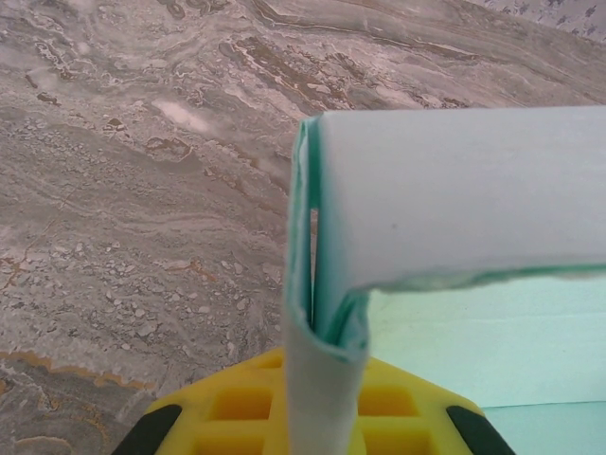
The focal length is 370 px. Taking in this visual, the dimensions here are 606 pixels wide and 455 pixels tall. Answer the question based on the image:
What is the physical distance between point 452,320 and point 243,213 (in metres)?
0.118

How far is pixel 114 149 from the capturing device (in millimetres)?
181

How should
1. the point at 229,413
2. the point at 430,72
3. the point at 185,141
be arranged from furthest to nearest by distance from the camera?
the point at 430,72
the point at 185,141
the point at 229,413

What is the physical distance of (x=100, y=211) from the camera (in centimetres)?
16.3

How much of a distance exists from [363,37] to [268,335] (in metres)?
0.259

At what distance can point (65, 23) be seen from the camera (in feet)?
0.710

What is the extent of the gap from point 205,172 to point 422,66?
0.711 ft

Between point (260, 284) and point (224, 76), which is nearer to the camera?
point (260, 284)

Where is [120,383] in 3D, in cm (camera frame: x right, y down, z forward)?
(-6.7, 5.5, 13.2)

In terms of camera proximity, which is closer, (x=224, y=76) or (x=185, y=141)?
(x=185, y=141)

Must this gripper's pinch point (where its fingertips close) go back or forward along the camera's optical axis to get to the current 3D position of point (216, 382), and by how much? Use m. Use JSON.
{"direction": "back", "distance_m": 0.021}

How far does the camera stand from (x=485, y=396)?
0.119 meters

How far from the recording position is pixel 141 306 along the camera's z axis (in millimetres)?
147

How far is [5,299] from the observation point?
135mm

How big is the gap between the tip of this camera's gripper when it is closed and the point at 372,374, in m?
0.023

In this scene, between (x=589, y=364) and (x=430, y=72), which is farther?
(x=430, y=72)

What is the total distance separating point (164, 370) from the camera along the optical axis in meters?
0.138

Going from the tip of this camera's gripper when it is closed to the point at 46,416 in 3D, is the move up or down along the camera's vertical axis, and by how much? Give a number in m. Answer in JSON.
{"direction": "down", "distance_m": 0.027}

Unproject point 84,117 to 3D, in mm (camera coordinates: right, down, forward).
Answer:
(-113, -56, 186)

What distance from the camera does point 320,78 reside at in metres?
0.259

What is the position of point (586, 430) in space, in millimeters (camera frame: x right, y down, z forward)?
(91, 66, 120)

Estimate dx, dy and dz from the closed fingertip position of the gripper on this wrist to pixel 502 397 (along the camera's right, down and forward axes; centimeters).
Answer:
(6.2, 2.0, 2.7)

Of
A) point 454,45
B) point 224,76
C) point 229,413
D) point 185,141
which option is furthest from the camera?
point 454,45

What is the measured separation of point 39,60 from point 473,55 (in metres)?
0.344

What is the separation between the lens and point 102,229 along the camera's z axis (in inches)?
6.25

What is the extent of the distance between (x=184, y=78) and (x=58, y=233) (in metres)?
0.118

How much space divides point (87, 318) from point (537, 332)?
15.0 cm
